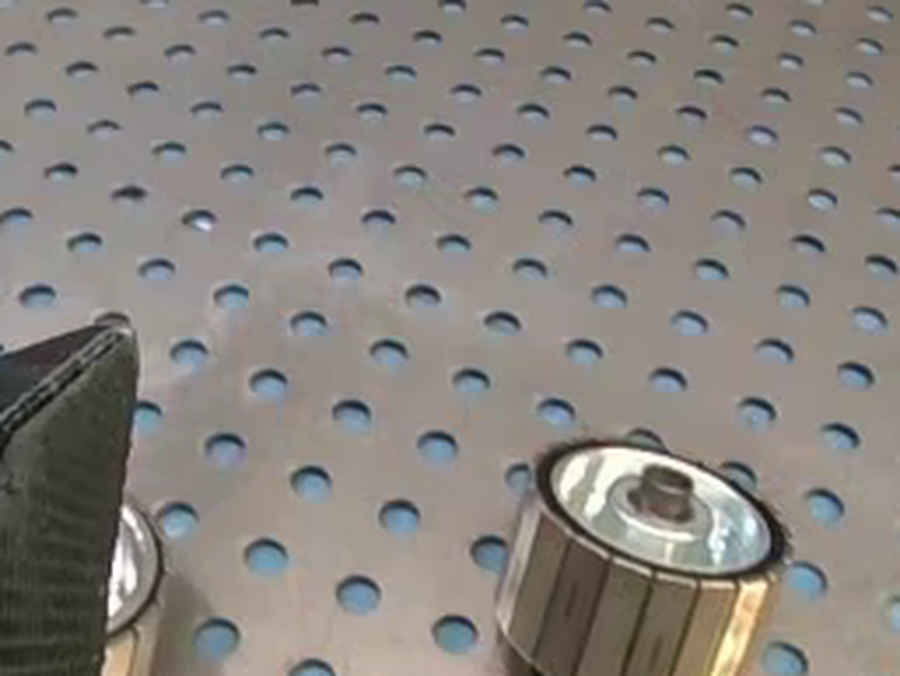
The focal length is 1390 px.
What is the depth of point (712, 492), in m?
0.19
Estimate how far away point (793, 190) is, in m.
0.27
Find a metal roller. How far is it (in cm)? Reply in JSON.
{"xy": [635, 600], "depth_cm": 18.1}
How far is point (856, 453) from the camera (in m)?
0.22
